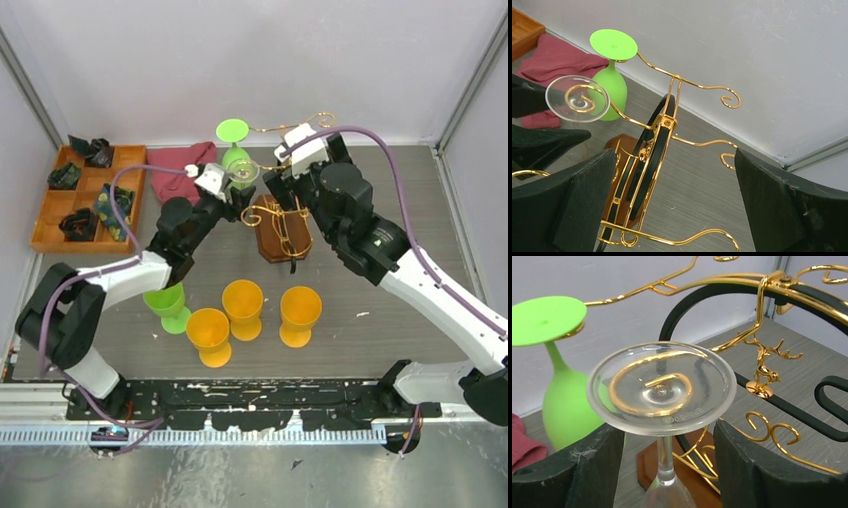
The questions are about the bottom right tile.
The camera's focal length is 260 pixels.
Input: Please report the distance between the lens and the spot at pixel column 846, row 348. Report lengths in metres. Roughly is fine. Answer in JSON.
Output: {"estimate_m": 0.66}
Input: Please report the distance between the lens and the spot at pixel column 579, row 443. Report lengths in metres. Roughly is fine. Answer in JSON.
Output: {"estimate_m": 0.10}
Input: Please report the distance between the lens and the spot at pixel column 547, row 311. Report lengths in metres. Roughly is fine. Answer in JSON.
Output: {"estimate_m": 0.21}
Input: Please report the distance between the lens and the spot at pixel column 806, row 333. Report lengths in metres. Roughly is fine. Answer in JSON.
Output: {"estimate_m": 0.74}
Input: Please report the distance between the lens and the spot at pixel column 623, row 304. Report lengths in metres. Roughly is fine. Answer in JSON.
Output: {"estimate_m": 0.50}
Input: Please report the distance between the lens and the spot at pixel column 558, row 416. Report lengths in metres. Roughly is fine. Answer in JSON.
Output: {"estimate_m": 0.24}
